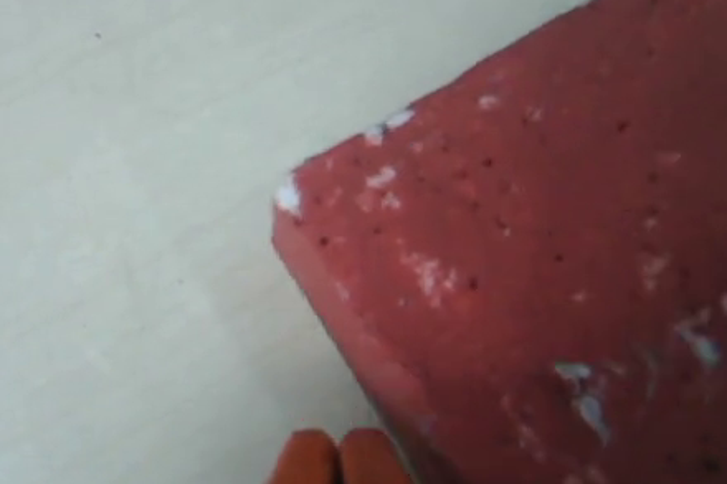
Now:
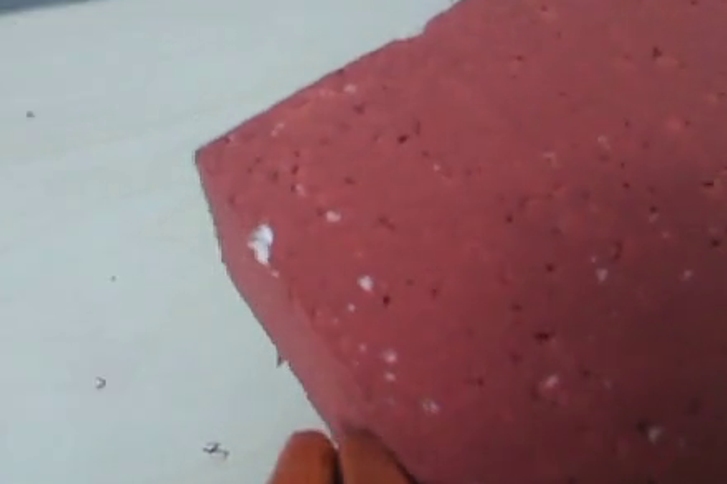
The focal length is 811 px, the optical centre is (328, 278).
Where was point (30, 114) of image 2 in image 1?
out of view
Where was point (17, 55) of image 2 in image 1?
out of view
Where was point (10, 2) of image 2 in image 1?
out of view
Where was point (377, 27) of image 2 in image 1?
out of view
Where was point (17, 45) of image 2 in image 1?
out of view
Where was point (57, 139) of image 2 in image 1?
out of view
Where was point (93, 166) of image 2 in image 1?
out of view
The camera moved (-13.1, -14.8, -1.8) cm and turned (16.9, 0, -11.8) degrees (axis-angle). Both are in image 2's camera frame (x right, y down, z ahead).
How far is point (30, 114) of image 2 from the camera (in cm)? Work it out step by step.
Match in image 1: out of view, so can't triangulate
Estimated depth ≈ 24.0 cm
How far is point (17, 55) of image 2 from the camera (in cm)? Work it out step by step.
Match in image 1: out of view, so can't triangulate
Estimated depth ≈ 24.6 cm
